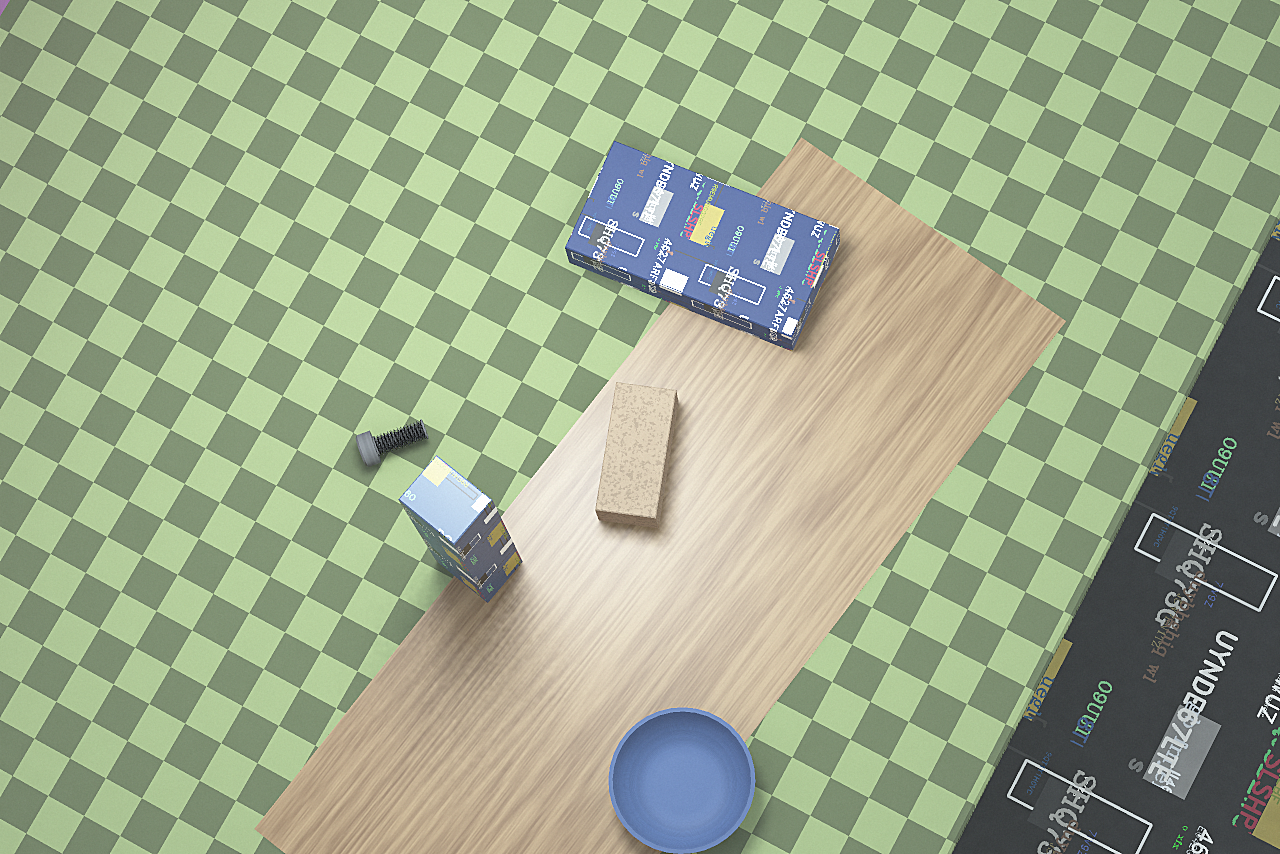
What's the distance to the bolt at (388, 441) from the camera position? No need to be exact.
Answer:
I'd say 219 centimetres.
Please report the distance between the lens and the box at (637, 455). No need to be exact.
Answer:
Its depth is about 216 centimetres.
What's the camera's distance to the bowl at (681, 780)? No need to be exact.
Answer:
212 centimetres, roughly.
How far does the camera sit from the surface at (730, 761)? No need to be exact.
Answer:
212 centimetres, roughly.
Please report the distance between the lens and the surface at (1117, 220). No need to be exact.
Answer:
The camera is 221 centimetres from the surface at (1117, 220).
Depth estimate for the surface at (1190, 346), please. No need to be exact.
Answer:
Maybe 218 centimetres.
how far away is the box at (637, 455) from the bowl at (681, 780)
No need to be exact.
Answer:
Best guess: 23 centimetres.
